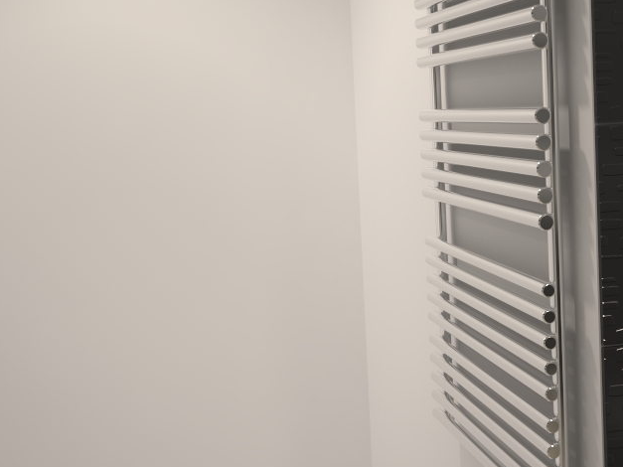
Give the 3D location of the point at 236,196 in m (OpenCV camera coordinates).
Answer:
(-0.19, -0.09, 2.21)

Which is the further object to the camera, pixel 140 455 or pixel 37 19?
pixel 140 455

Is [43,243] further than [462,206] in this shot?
Yes

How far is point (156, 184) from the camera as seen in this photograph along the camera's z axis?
2.16m

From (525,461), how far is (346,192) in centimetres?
101

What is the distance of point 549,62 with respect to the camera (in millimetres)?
1128

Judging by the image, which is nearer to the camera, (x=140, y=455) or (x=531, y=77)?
(x=531, y=77)

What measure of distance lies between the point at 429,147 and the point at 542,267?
1.61 ft

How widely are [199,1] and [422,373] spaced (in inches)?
40.6

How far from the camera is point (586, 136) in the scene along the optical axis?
1.11 m

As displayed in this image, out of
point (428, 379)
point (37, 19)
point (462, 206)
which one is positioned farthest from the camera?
point (37, 19)

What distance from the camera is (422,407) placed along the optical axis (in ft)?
6.20

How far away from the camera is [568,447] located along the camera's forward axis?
120 cm

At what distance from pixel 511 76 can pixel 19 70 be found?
1.26m

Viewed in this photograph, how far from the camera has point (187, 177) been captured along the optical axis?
2177 mm

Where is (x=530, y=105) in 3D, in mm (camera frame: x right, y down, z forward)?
(313, -183, 1257)

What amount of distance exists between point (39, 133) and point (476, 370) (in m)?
1.22

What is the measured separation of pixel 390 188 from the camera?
1981 millimetres

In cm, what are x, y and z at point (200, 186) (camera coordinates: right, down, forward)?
(-28, -12, 219)

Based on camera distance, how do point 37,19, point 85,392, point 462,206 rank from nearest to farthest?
point 462,206, point 37,19, point 85,392

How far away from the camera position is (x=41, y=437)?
2.19 metres

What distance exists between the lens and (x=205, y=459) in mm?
2279

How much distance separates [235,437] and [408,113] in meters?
0.99
